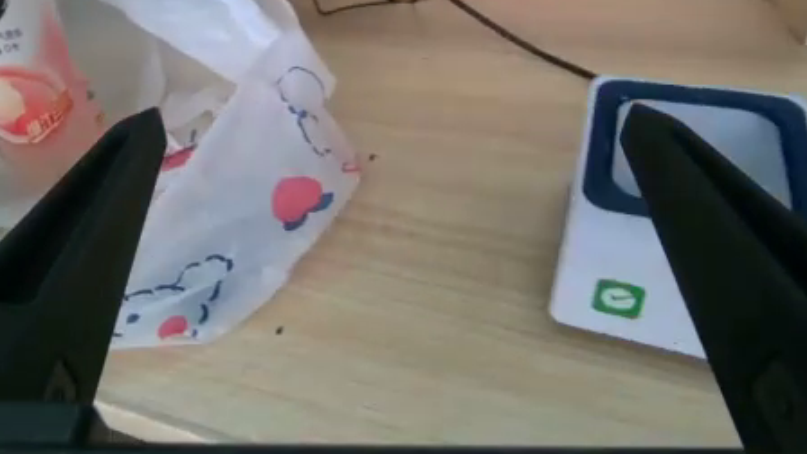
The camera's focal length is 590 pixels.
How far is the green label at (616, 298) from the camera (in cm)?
21.8
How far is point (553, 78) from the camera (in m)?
0.431
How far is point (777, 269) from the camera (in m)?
0.079
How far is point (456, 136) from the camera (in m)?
0.379
